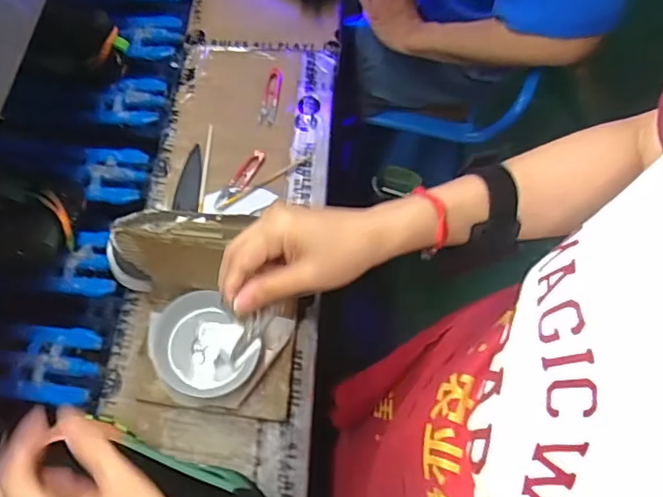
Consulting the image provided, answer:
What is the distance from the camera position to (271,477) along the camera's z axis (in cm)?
56.7

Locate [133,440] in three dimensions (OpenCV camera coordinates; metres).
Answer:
(-0.192, 0.186, 0.496)

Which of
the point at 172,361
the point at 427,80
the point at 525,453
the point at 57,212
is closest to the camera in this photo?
the point at 525,453

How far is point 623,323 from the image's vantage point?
0.840 feet

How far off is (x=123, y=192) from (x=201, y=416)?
33.9cm

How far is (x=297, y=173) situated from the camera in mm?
712

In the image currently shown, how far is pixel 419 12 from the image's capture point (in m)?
0.83

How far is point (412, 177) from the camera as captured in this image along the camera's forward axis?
114.9cm

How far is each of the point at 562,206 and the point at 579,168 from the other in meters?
0.03

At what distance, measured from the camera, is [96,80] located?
0.78 m

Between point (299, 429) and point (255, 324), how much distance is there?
0.774 ft

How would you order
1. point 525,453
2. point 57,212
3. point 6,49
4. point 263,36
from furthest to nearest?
point 263,36
point 57,212
point 6,49
point 525,453

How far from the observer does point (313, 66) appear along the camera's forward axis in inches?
31.00

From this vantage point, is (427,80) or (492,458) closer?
(492,458)

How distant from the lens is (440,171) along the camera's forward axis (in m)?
1.11

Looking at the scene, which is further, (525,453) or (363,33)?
(363,33)

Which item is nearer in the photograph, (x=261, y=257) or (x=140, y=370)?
(x=261, y=257)

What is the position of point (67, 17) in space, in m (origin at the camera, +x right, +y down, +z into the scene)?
(-0.400, -0.351, 0.729)

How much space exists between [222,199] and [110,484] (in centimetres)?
42.8

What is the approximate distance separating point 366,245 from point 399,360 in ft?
0.98

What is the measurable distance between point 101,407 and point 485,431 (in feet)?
1.42

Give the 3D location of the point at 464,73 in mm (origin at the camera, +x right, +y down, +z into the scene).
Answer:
(217, -295, 932)

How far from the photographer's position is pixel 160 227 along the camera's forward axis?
599 millimetres
